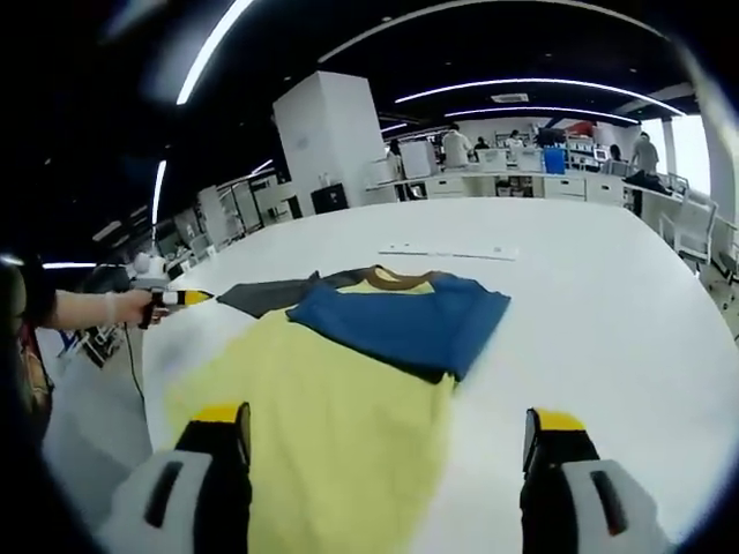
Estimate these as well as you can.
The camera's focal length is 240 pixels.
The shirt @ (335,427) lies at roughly 18.1 cm from the camera.
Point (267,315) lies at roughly 37.8 cm from the camera.
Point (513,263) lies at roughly 36.5 cm from the camera.
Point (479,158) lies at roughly 184.3 cm from the camera.
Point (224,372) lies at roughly 27.4 cm from the camera.
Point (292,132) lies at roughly 251.2 cm from the camera.
